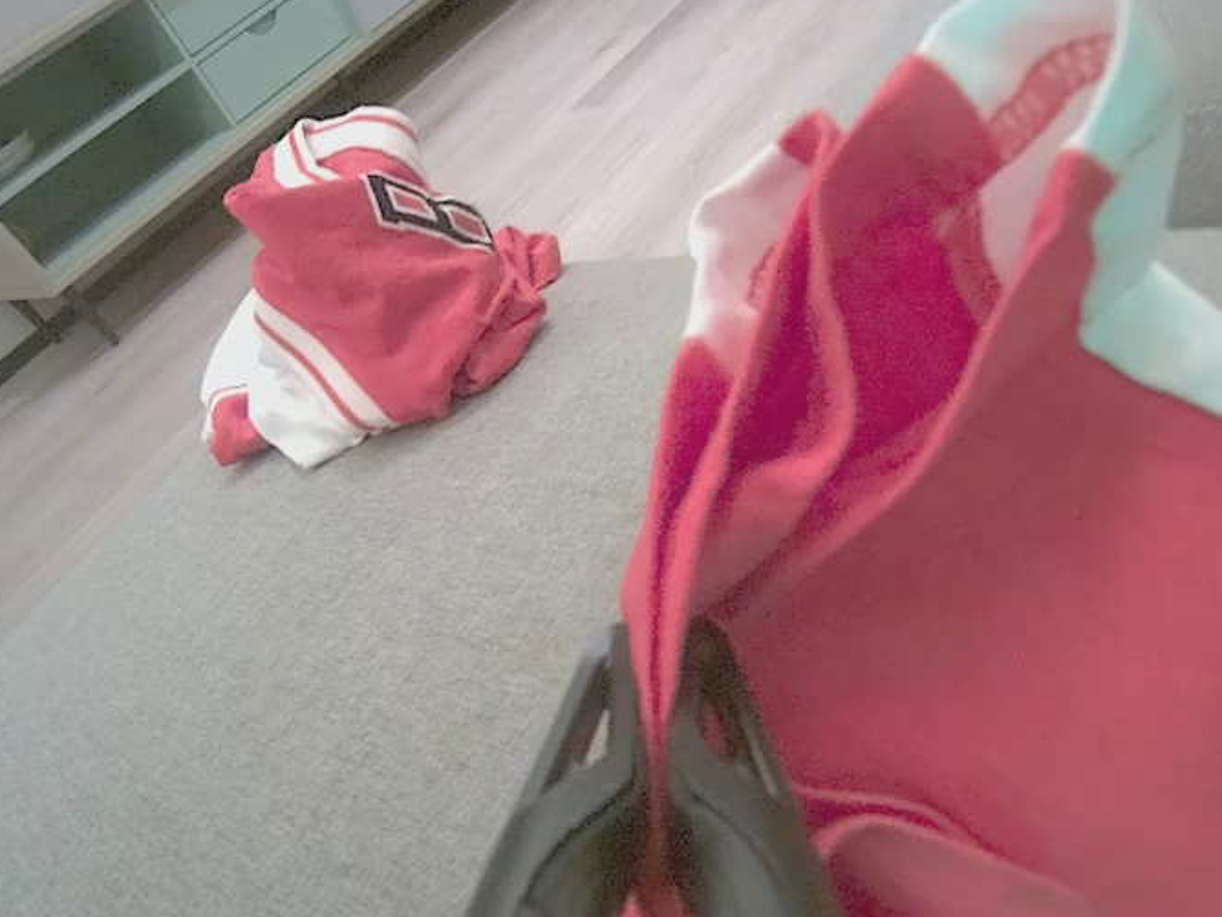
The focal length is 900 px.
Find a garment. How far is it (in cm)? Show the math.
Position in the image: (390, 315)
Edges: (255, 279), (542, 315)
Size in pixels = √((542 − 255)² + (315 − 279)²) = 289 px
Actual size ≈ 11.7 cm
Distance = focal length × actual size ÷ size in pixels = 900 × 11.7 ÷ 289 = 36.4 cm
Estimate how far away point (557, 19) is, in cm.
226.0
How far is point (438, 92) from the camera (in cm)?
221.0
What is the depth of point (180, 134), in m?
2.025
